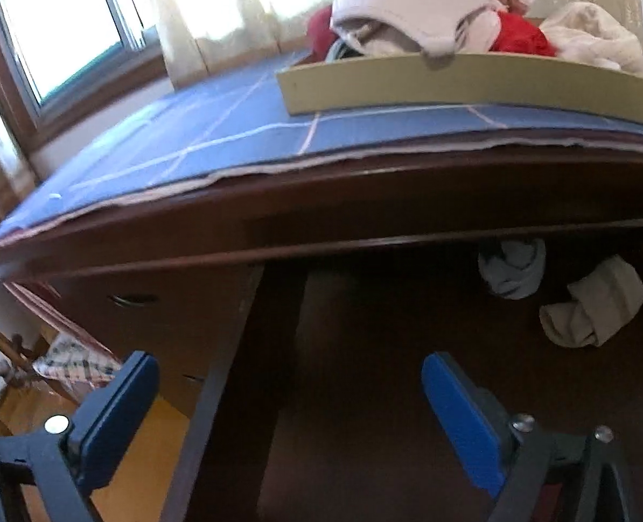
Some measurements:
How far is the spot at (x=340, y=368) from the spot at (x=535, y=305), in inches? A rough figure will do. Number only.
7

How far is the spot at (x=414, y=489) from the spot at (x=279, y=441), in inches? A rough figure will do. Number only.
4

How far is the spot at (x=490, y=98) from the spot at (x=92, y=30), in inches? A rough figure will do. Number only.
44

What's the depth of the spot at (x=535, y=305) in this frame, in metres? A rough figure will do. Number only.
0.25

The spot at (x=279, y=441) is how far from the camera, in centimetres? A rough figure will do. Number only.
20

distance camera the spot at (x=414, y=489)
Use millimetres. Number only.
163

